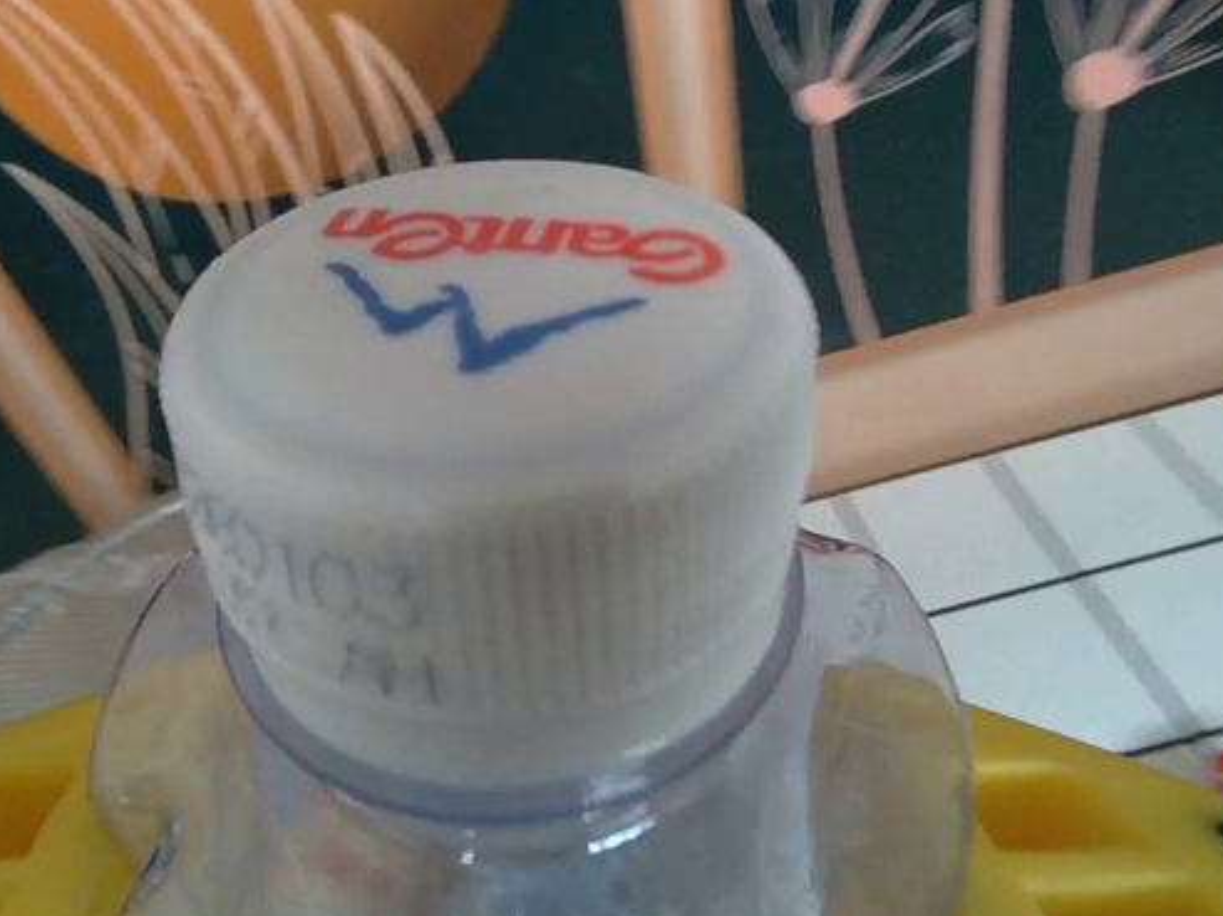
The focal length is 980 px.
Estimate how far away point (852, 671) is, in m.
0.08
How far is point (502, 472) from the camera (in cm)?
6.4
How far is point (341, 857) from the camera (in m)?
0.07
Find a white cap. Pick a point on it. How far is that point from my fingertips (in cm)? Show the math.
Where the fingertips would meet: at (516, 715), depth ≈ 9.4 cm
White cap: at (492, 403), depth ≈ 6.8 cm
Ahead = object depth - fingertip depth = 6.8 - 9.4 = -2.6 cm
Right of the fingertips ≈ -0.2 cm
Down from the fingertips ≈ -3.1 cm
Total distance = √(ahead² + right² + down²) = √((-2.6)² + (-0.2)² + (-3.1)²) = 4.1 cm
